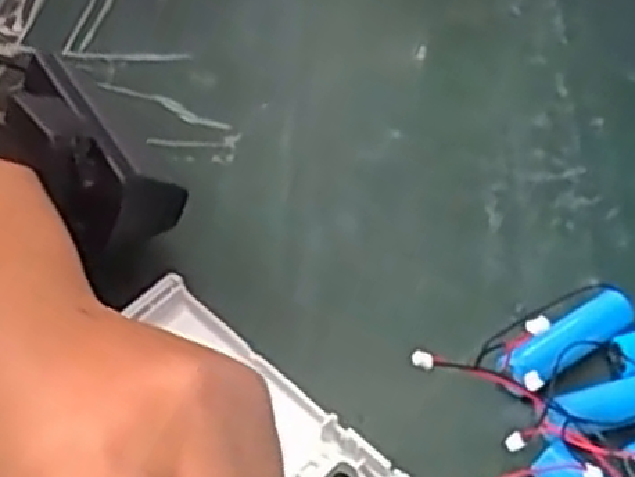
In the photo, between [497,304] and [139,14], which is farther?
[139,14]

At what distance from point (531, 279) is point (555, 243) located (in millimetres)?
20

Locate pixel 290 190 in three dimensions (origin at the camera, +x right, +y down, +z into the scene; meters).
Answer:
(-0.010, -0.018, 0.382)

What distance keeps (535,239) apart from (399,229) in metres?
0.049

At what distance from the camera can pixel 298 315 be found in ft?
1.150

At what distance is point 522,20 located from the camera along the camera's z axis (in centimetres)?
43.4

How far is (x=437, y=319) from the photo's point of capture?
0.353 metres

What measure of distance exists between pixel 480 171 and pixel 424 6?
0.090 m

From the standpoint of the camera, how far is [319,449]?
32.3cm

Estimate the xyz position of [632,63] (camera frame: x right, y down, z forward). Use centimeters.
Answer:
(12.8, -7.1, 42.3)

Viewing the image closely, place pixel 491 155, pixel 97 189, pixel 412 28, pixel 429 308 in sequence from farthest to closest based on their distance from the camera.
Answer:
pixel 412 28
pixel 491 155
pixel 429 308
pixel 97 189

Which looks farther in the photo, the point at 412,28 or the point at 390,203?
the point at 412,28

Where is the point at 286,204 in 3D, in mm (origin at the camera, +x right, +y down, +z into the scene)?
(-11, -12, 377)

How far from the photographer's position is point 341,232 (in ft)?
1.222

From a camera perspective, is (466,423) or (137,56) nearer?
(466,423)

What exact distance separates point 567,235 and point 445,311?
0.058m

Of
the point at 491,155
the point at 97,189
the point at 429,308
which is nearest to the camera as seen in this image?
the point at 97,189

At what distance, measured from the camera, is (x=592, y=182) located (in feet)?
1.274

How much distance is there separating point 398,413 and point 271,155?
0.114 m

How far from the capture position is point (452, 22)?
1.429 ft

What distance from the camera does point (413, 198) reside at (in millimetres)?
382

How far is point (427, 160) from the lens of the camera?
39.2 cm

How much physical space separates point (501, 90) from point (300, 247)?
11.0 cm
